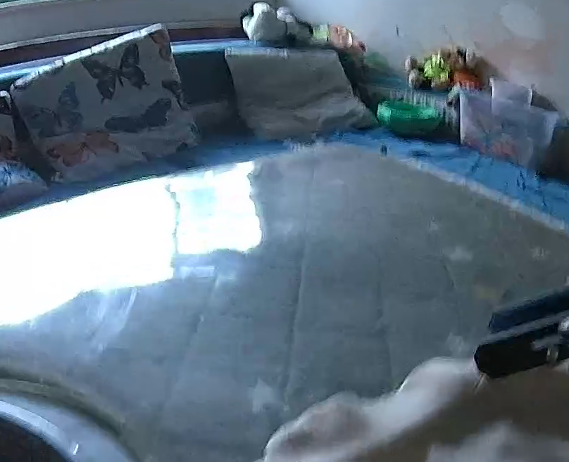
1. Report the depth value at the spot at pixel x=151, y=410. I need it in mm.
roughly 228 millimeters
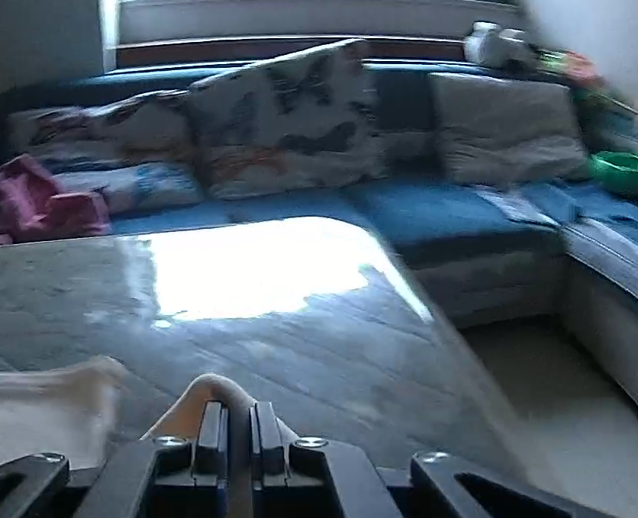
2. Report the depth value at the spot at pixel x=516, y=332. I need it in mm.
roughly 1368 millimeters
